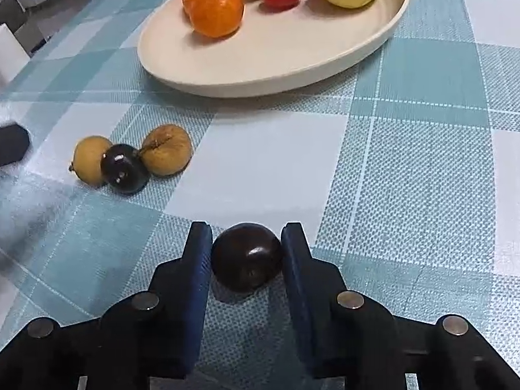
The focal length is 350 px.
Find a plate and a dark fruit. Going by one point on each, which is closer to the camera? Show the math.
Plate: at (286, 49), depth ≈ 20.8 cm
Dark fruit: at (245, 250), depth ≈ 10.9 cm
Compare the depths: 10.9 < 20.8
Closer: dark fruit
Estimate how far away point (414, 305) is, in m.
0.105
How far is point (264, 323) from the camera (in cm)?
11.7
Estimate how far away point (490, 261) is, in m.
0.103
